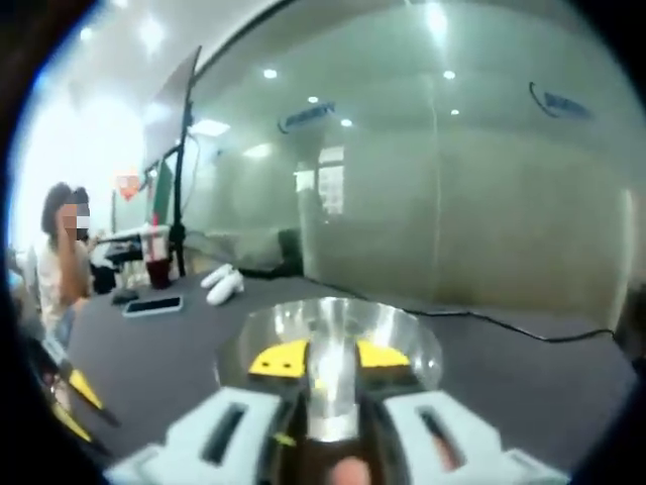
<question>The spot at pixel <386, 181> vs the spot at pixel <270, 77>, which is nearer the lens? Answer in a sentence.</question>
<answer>The spot at pixel <386, 181> is in front.</answer>
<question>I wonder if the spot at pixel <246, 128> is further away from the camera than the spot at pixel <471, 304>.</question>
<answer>Yes.</answer>
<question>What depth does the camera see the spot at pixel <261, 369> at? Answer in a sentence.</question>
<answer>That's 7.0 cm.</answer>
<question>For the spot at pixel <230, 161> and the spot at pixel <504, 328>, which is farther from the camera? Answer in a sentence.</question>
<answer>That would be the spot at pixel <230, 161>.</answer>
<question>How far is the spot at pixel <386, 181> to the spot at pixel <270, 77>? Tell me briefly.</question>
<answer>~70.3 cm</answer>
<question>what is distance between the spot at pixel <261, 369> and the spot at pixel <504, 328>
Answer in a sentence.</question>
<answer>I get 41.6 cm.</answer>
